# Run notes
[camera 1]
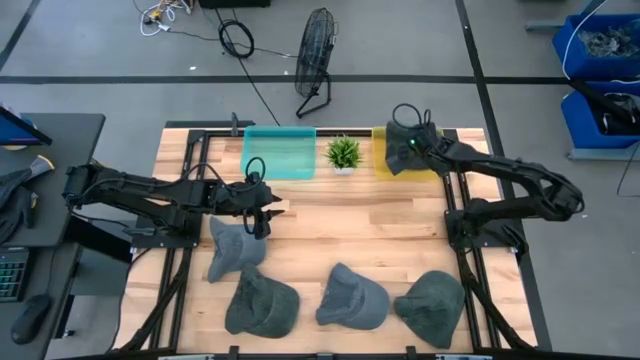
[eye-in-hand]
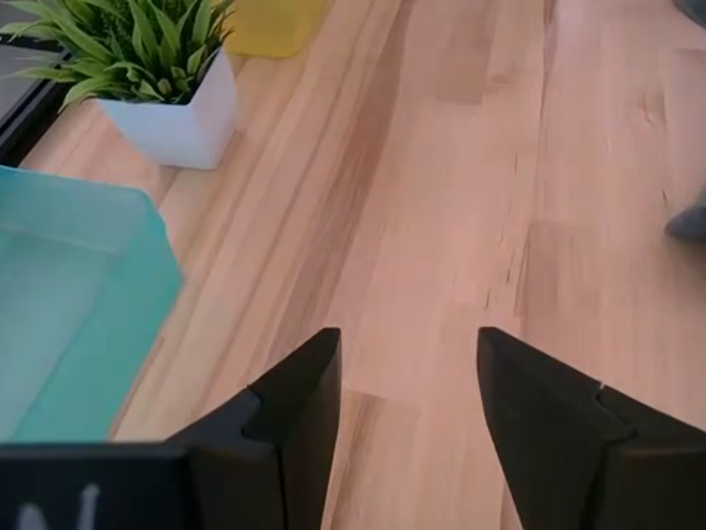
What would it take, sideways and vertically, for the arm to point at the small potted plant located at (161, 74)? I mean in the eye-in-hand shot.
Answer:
135 millimetres left and 69 millimetres up.
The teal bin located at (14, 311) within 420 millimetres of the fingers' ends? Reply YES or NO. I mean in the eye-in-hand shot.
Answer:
YES.
